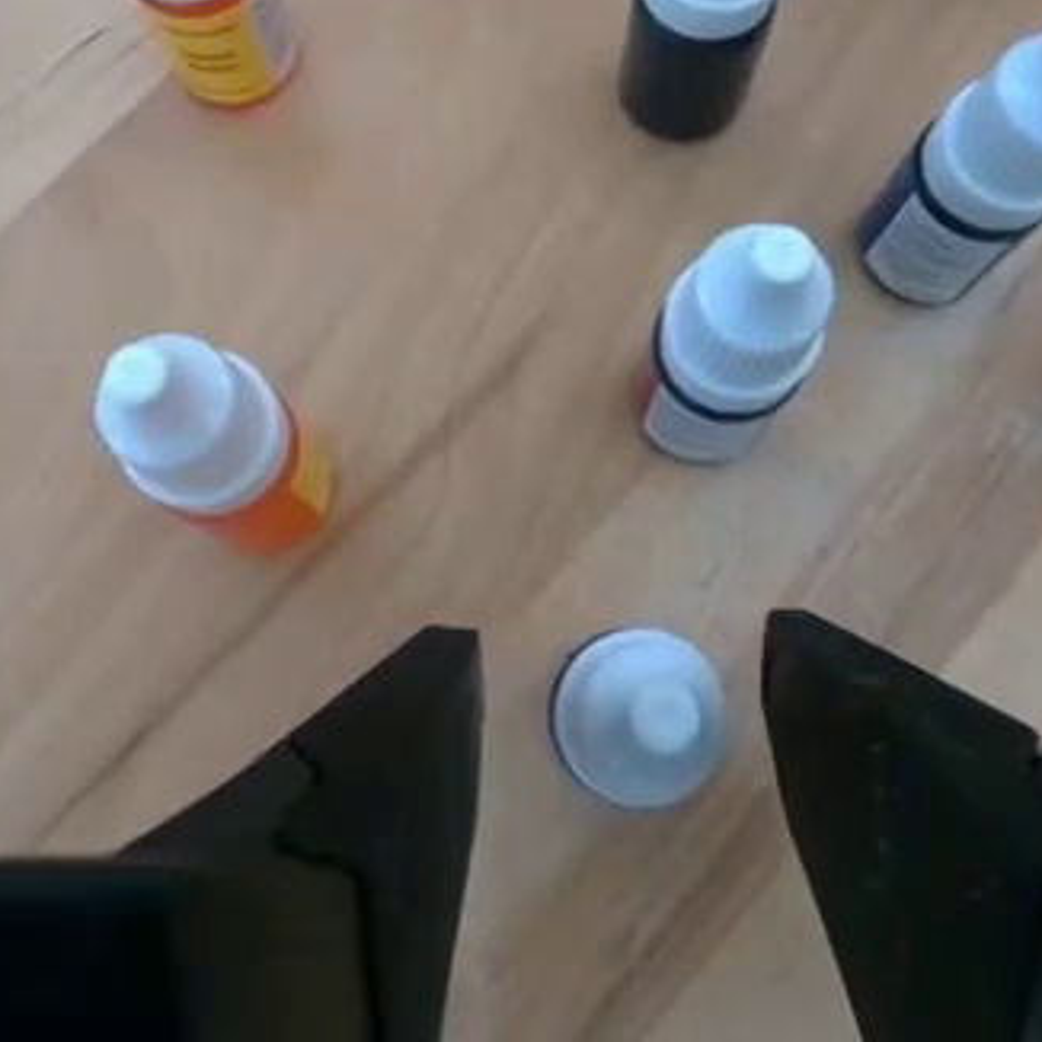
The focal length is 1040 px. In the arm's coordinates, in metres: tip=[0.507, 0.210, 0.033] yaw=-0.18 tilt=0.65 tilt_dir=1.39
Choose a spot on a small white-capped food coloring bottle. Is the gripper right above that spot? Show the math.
Small white-capped food coloring bottle: pixel (634, 714)
Spot straight below the gripper: (626, 647)
Offset right in the image ≈ -0.001 m
Offset up in the image ≈ -0.007 m
Image right, in the arm's axes = (cos(yaw), sin(yaw)) = (cos(-0.18), sin(-0.18)) = (0.984, -0.179)
Image up, in the arm's axes = (-sin(yaw), cos(yaw)) = (0.179, 0.984)
Move = offset right * image right + offset up * image up = -0.001 * (0.984, -0.179) + (-0.007) * (0.179, 0.984) = (-0.002, -0.007) m
Target = tip + move = (0.507, 0.210) + (-0.002, -0.007) = (0.505, 0.203) m
Distance to move = sqrt((-0.002)^2 + (-0.007)^2) = 0.007 m
Lined up (within 0.02 m)? 0.007 < 0.02, so yes
